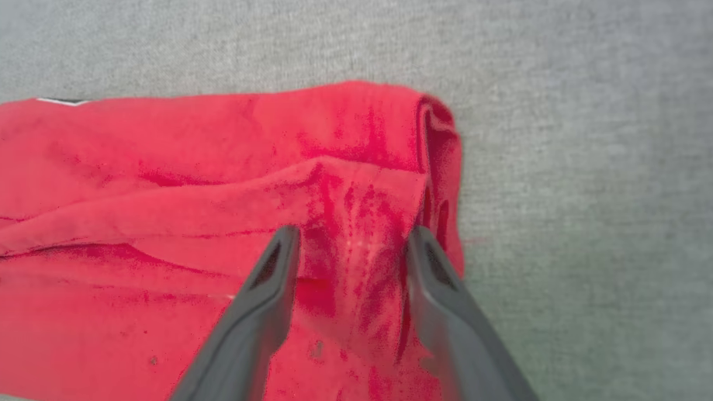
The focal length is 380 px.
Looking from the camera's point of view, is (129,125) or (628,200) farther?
(129,125)

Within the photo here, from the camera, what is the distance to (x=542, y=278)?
0.109m

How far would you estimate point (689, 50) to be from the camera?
107 millimetres

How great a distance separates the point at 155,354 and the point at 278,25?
0.140 metres

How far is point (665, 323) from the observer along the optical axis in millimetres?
99

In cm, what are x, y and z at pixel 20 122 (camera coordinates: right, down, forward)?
(-15.7, -3.7, 17.1)

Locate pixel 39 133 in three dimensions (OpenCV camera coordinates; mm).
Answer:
(-144, -30, 166)

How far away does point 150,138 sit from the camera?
14.5 cm

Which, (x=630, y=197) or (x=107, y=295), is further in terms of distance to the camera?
(x=107, y=295)

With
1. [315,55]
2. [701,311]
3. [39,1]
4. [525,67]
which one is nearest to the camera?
[701,311]

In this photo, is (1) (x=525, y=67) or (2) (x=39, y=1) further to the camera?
(2) (x=39, y=1)

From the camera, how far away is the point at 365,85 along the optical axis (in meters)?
0.119

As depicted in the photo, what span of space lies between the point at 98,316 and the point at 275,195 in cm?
11.0

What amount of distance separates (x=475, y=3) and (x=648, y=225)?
0.282 feet

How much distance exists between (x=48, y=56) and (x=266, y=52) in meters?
0.141

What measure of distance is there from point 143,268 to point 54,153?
0.070m

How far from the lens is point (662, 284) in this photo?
0.100 m

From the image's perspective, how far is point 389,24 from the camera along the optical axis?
13.5 cm

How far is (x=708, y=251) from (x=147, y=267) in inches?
7.19

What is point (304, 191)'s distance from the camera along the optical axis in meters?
0.113

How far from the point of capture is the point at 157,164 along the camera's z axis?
0.144 meters

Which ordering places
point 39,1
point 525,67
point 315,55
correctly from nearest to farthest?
point 525,67, point 315,55, point 39,1

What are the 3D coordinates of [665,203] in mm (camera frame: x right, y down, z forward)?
(84, 1, 103)
